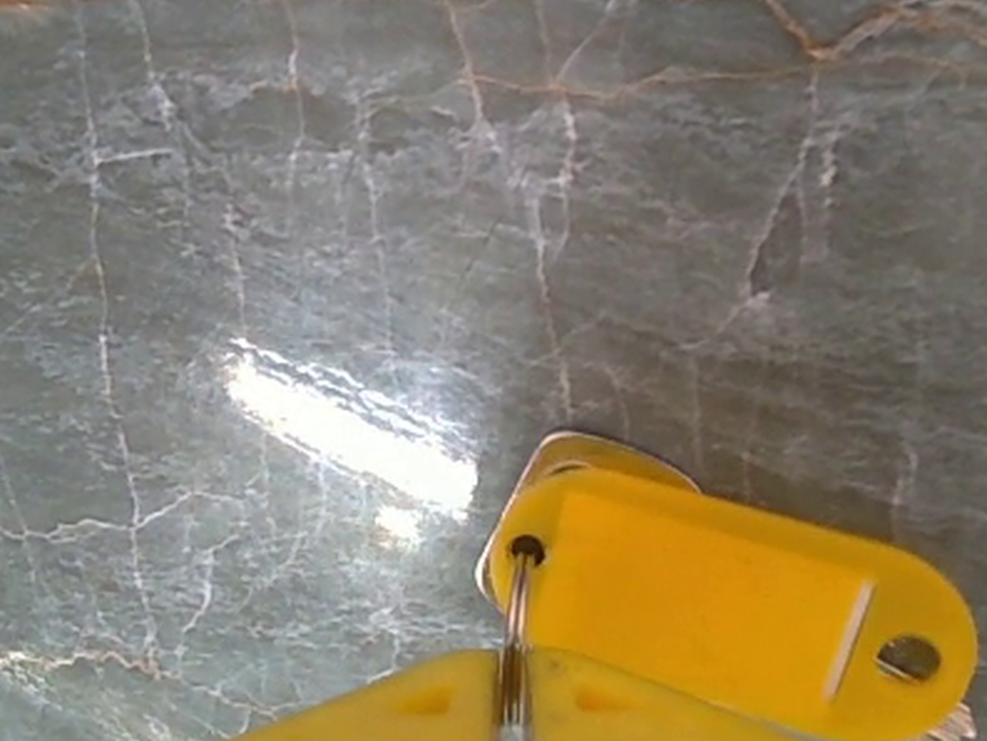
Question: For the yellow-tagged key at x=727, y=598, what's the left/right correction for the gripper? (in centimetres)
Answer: 2.0 cm to the right.

